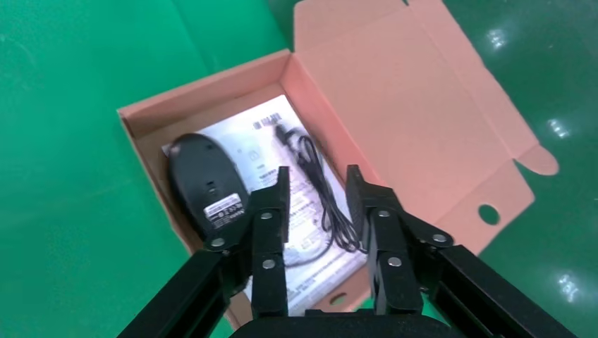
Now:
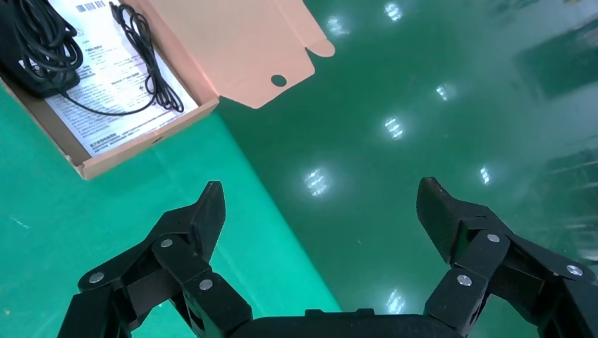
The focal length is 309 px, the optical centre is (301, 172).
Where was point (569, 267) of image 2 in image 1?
on the gripper
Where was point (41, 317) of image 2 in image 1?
out of view
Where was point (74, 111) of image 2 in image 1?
hidden
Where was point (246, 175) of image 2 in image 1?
hidden
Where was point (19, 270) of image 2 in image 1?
out of view
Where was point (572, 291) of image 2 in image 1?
on the gripper
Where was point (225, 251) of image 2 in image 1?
out of view
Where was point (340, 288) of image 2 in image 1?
out of view
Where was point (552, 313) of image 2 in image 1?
on the gripper
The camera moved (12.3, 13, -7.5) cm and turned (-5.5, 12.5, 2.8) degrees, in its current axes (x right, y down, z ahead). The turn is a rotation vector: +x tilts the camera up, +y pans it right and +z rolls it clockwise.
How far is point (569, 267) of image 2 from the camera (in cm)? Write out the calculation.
Match in image 1: it moves with the camera, so can't triangulate
Estimated depth ≈ 8.8 cm
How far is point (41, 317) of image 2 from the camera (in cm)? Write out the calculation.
Match in image 1: out of view, so can't triangulate
Estimated depth ≈ 30.3 cm
